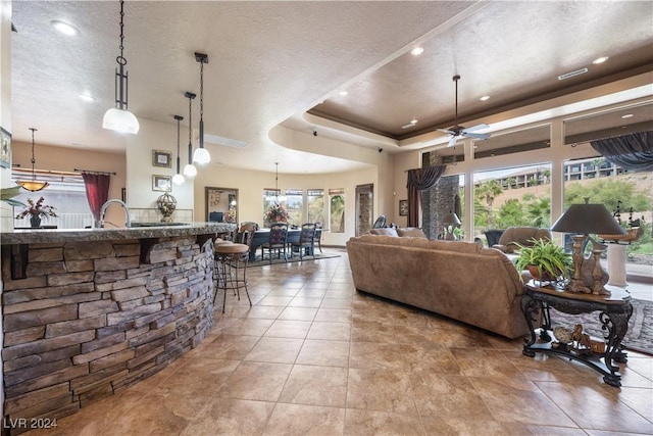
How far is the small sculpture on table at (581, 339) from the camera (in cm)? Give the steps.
Endpoints: (580, 324), (580, 354)
Real size ~ 25.0 cm
Size in the image = 354 - 324 = 30 px
Focal length ~ 260 px
Depth = focal length * real size / size in the image = 260 * 25.0 / 30 = 216.7 cm
